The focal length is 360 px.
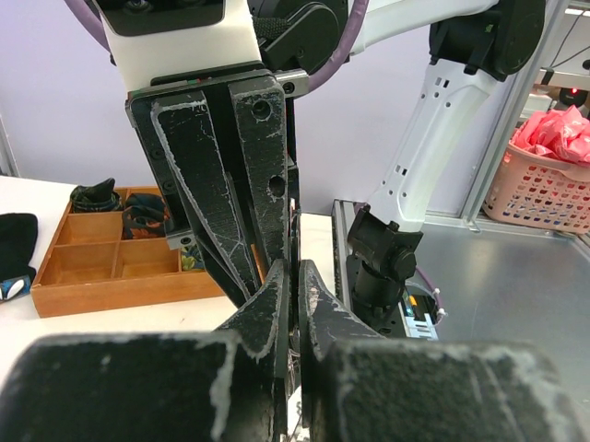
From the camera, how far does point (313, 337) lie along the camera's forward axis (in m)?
0.07

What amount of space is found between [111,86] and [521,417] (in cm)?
80.7

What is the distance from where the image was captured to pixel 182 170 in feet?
0.46

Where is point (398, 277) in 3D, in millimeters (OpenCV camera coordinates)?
(125, 73, 458)

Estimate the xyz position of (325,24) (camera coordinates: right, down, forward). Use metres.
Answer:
(0.015, -0.118, 0.215)

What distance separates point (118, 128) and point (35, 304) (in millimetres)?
418

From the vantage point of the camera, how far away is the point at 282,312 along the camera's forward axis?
0.09m

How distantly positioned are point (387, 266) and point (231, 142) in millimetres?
345

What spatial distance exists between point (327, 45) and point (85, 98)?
660 millimetres

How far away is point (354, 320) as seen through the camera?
85 millimetres

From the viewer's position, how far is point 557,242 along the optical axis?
760 millimetres

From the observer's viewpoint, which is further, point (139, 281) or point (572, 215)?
point (572, 215)

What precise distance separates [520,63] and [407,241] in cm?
22.3

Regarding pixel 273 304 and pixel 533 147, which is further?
pixel 533 147

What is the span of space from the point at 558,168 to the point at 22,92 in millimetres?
1061

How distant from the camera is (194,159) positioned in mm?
141

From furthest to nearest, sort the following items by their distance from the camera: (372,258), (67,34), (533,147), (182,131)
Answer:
(533,147)
(67,34)
(372,258)
(182,131)

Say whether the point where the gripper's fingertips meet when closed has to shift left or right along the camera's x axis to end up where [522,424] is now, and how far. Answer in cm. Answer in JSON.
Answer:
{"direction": "right", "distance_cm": 2.0}

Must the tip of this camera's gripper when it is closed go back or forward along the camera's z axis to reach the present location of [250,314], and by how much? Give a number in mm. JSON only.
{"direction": "back", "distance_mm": 60}

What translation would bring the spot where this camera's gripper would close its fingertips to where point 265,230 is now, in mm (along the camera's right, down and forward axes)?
(-13, -15, 6)

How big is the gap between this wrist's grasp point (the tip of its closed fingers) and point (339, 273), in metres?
0.45

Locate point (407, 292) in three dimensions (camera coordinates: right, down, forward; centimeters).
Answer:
(16.9, 11.4, 56.8)

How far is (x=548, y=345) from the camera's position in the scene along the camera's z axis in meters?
0.50

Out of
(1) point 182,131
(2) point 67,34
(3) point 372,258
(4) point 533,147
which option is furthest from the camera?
(4) point 533,147

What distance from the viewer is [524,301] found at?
580mm

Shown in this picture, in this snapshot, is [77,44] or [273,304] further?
[77,44]

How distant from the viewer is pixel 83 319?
45.1 centimetres
